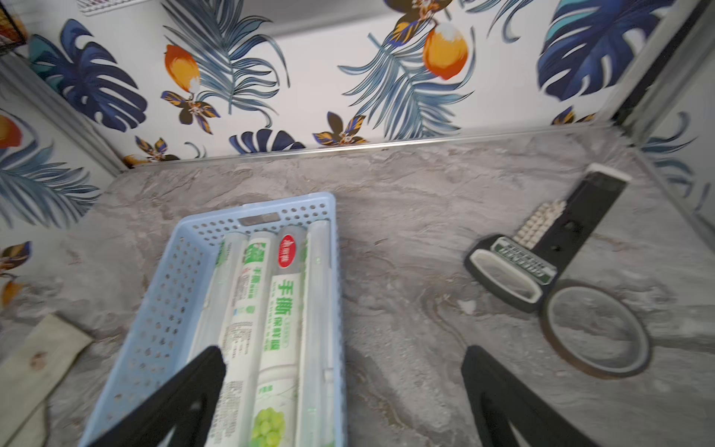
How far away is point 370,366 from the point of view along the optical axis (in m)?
0.302

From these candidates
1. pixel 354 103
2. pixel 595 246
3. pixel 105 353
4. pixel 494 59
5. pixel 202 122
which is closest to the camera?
pixel 595 246

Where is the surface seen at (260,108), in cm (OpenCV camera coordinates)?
(-19.7, -23.4, 56.3)

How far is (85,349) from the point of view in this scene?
38.0 cm

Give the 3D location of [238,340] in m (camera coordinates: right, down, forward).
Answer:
(-0.131, 0.134, 0.299)

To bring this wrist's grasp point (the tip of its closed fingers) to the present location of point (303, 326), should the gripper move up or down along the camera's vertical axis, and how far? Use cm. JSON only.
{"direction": "down", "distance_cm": 7.0}

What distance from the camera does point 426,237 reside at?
39.0cm

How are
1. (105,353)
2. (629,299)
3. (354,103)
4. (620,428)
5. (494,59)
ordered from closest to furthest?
1. (620,428)
2. (629,299)
3. (105,353)
4. (494,59)
5. (354,103)

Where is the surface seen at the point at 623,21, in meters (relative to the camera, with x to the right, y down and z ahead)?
(0.422, -0.283, 0.382)

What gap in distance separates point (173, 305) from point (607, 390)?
520 mm

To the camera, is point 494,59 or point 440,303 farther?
point 494,59

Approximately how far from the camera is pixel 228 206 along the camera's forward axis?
516 millimetres

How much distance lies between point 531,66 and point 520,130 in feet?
0.393

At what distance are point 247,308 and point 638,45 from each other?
706mm

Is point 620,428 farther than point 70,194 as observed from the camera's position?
No

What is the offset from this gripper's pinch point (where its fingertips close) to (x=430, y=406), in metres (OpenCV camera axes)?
(0.088, 0.136, 0.174)

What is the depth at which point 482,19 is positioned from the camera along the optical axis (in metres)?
0.400

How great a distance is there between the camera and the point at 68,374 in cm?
36.0

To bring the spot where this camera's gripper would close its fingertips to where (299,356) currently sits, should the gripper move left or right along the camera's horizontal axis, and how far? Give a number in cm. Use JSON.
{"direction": "left", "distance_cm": 5.7}

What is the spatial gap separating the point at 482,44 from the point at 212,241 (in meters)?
0.554

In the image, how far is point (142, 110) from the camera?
57.9 cm

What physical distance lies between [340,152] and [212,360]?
20.00 inches

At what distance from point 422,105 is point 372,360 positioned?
0.452 meters

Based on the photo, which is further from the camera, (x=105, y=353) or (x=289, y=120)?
(x=289, y=120)

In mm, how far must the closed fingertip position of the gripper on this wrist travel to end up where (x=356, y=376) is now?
237

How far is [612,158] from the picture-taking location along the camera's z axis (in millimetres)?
412

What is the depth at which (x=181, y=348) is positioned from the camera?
354 millimetres
